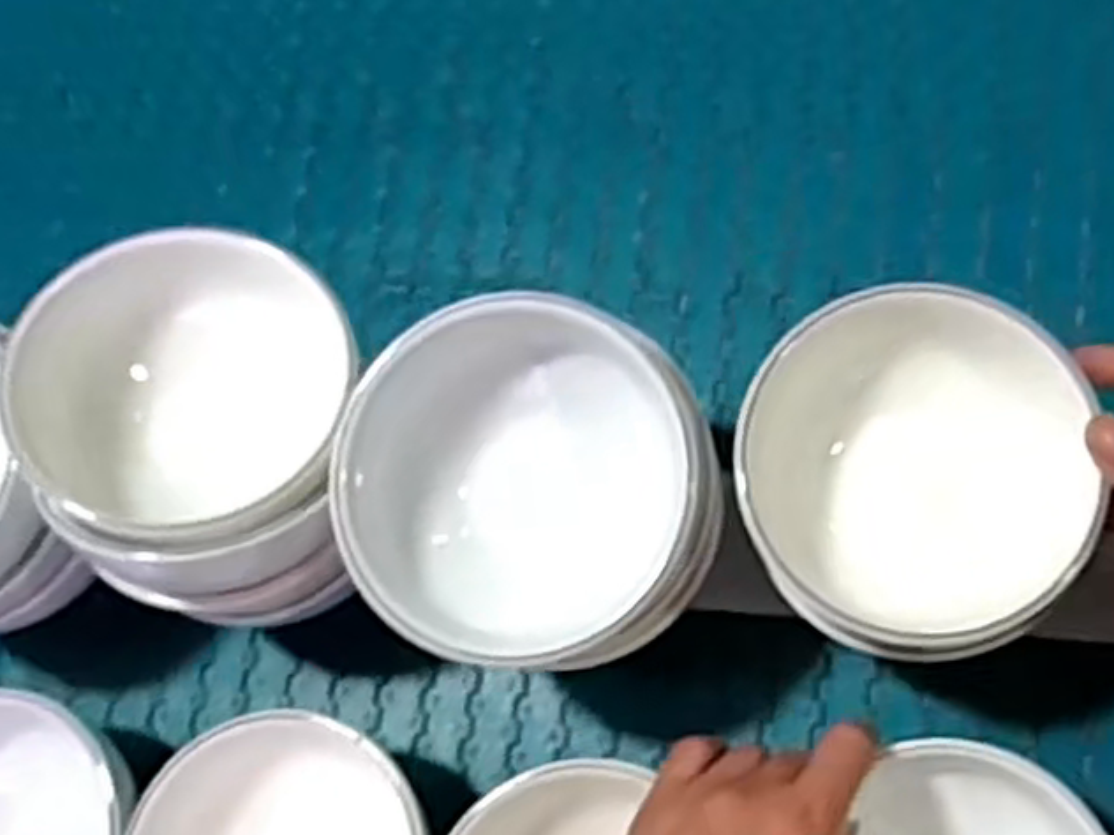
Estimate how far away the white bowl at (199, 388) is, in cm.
44.3
